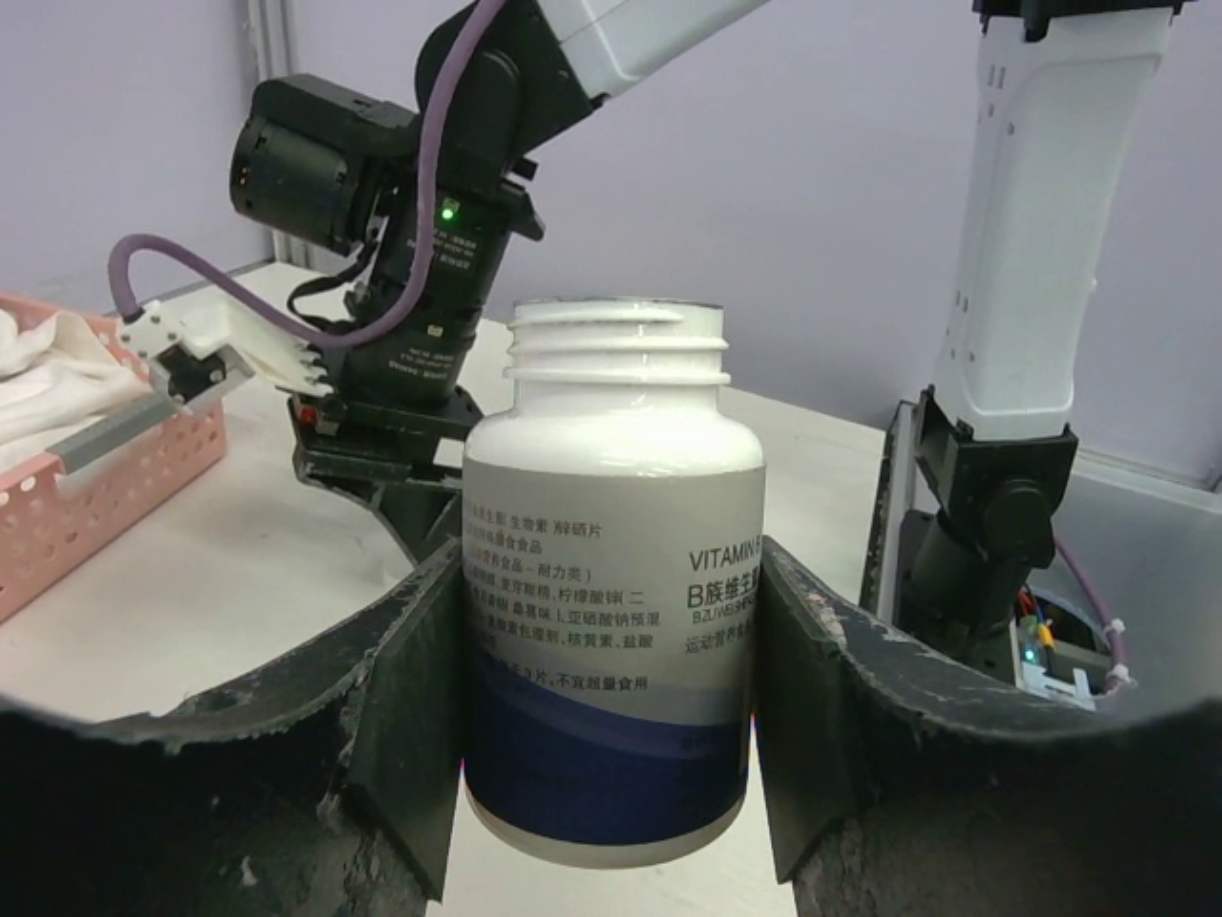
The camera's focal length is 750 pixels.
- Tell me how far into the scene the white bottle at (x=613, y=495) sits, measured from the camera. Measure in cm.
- approximately 10.1 cm
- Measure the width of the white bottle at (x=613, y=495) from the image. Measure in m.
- approximately 0.044 m
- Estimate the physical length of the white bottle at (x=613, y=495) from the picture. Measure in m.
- approximately 0.081 m
